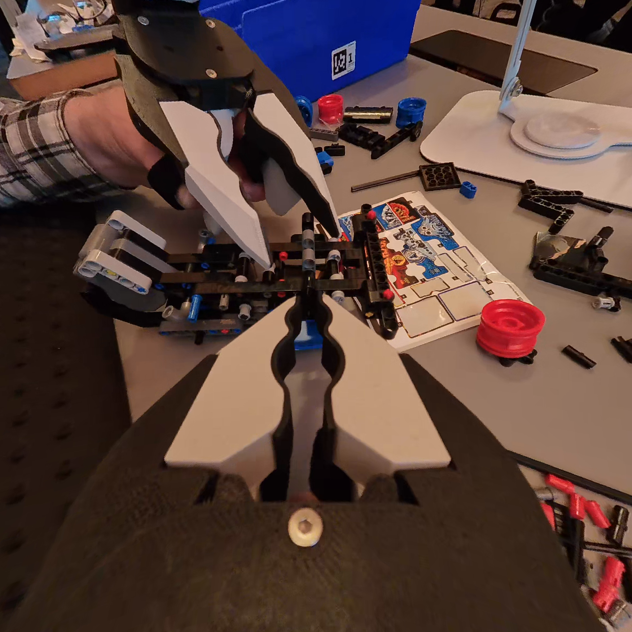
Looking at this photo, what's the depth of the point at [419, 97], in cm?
Approximately 38.6 centimetres.

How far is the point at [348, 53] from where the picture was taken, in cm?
Approximately 39.0 centimetres.

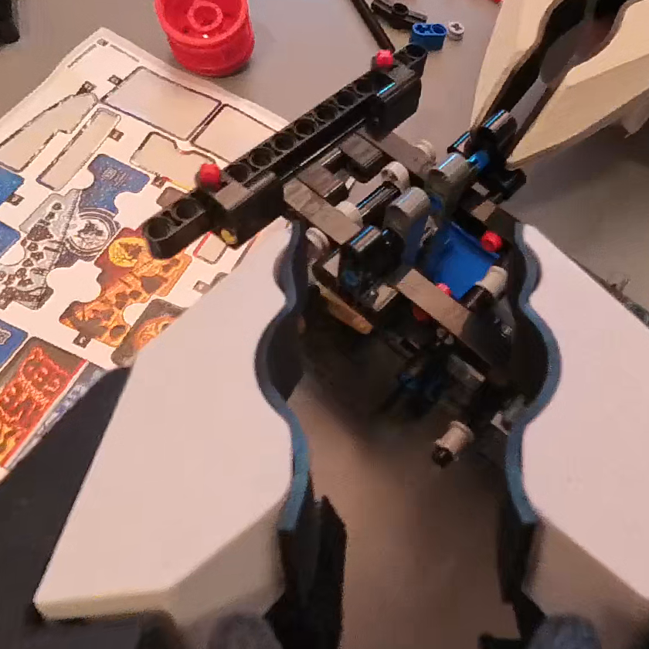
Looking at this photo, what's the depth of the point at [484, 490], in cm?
Approximately 17.6 centimetres.

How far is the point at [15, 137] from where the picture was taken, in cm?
Approximately 21.1 centimetres.

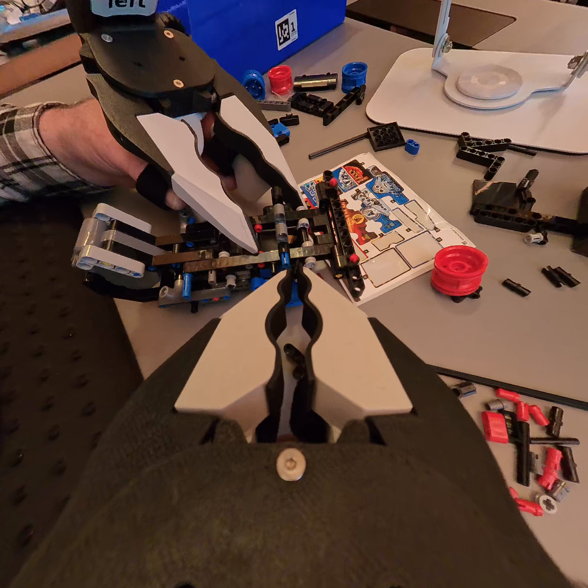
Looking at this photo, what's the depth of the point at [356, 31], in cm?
Approximately 38.5 centimetres.

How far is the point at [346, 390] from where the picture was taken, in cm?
Approximately 6.8 centimetres.

